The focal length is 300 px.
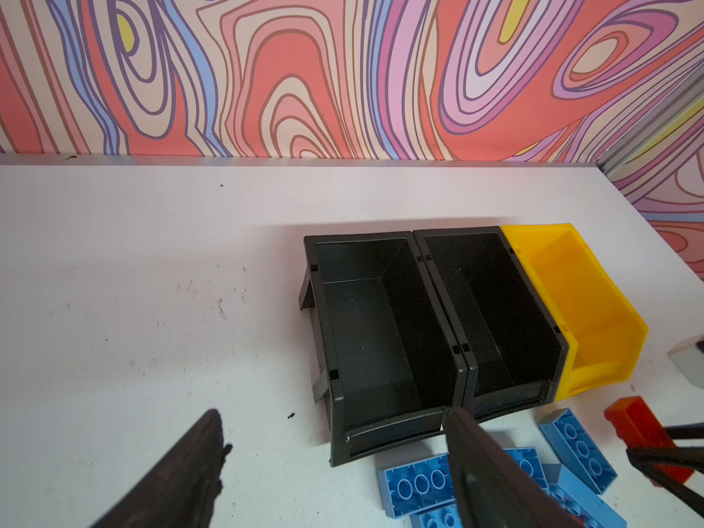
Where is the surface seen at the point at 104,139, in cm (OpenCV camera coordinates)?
(-33.1, -15.5, 37.3)

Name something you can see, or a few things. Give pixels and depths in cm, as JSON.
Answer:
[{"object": "black containers", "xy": [359, 241], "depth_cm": 30.0}]

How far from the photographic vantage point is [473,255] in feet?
1.274

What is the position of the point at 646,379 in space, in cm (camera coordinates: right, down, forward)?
(38.2, 14.1, 41.1)

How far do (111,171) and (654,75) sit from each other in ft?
3.002

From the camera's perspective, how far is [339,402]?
0.717 feet

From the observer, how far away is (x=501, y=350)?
0.367m

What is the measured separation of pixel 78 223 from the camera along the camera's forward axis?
0.313 metres

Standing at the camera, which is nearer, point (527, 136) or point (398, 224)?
point (398, 224)

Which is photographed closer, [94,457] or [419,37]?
[94,457]

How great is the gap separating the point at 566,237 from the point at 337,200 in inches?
12.02

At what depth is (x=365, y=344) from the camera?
0.328m

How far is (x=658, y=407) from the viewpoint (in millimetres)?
393

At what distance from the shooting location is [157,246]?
1.064 feet

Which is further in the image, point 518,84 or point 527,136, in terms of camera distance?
point 527,136

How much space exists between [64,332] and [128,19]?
30.3 cm

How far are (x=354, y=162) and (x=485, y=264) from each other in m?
0.264

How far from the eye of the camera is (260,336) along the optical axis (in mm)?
305
